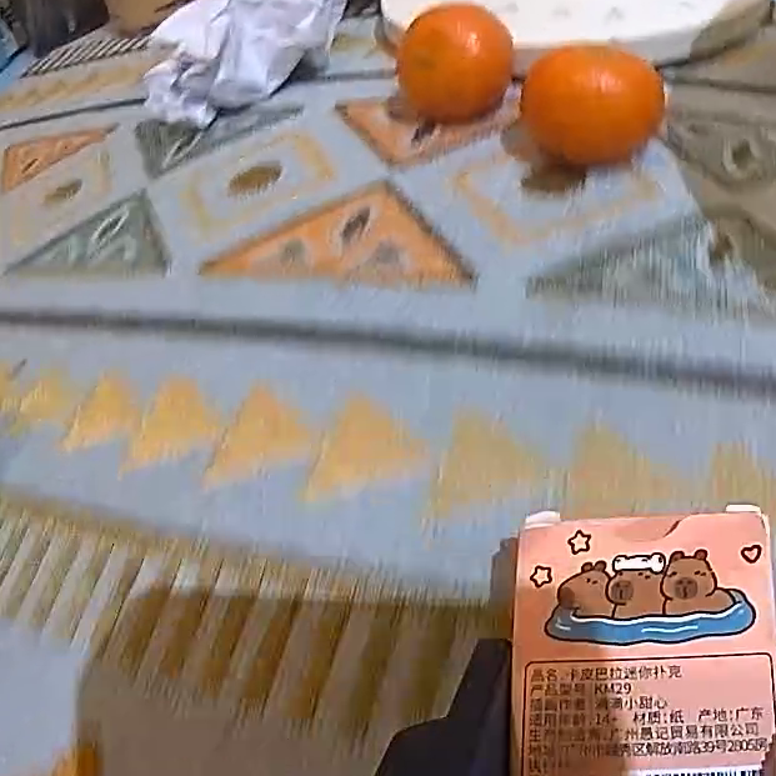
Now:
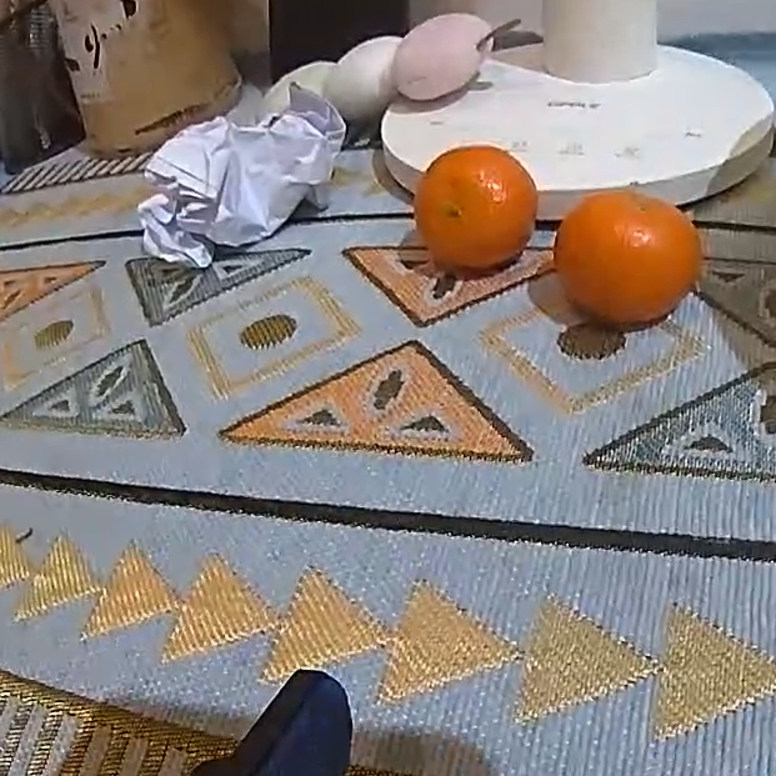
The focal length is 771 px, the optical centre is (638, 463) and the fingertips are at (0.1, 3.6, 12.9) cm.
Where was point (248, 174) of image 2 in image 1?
[249, 39]
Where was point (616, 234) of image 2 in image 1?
[578, 80]
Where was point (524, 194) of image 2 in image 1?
[499, 47]
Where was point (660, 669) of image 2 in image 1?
[566, 477]
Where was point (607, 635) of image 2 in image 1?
[521, 443]
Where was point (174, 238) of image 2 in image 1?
[177, 100]
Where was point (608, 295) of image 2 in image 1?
[566, 135]
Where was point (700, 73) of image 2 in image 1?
out of view
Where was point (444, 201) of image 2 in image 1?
[420, 53]
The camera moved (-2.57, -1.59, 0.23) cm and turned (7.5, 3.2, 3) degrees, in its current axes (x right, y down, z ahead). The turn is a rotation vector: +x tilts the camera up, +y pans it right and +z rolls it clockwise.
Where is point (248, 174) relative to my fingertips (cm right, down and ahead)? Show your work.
Match in image 1: (249, 39)
Lens distortion: too large to triangulate
Depth ≈ 22.1 cm
Right of the camera ≈ -13.1 cm
Down from the camera ≈ -9.7 cm
From the fingertips = (right, down, depth) − fingertips = (-13.1, -9.7, 22.1) − (0.1, 3.6, 12.9) = (-13.2, -13.3, 9.2) cm
Between the fingers? no
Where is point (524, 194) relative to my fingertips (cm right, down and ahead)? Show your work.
Match in image 1: (499, 47)
Lens distortion: too large to triangulate
Depth ≈ 21.3 cm
Right of the camera ≈ -3.3 cm
Down from the camera ≈ -7.8 cm
From the fingertips = (right, down, depth) − fingertips = (-3.3, -7.8, 21.3) − (0.1, 3.6, 12.9) = (-3.4, -11.4, 8.4) cm
Between the fingers? no
